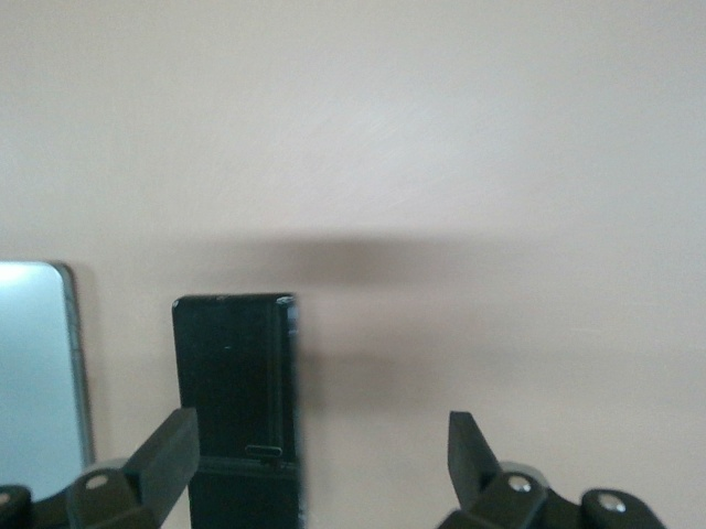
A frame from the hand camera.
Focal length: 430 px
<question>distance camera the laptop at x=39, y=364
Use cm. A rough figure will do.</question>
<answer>26 cm</answer>
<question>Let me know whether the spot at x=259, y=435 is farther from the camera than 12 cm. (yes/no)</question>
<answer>yes</answer>
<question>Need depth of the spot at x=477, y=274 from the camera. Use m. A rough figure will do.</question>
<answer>0.25 m</answer>
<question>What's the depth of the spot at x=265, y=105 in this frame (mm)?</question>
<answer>237 mm</answer>
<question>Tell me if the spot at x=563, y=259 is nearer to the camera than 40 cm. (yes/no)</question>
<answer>yes</answer>
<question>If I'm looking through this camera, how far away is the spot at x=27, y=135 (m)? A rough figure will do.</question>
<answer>0.24 m</answer>
